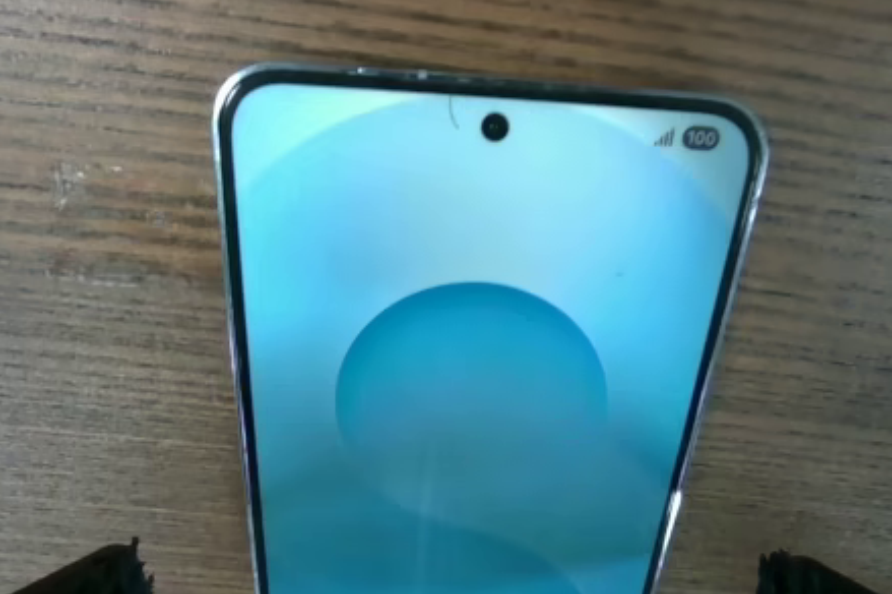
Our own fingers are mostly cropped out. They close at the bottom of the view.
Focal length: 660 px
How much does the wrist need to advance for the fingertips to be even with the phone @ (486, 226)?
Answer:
2 cm.
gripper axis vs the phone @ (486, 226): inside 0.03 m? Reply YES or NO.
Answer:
NO.
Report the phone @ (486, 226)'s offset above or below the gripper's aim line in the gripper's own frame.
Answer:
Up: 5 cm.
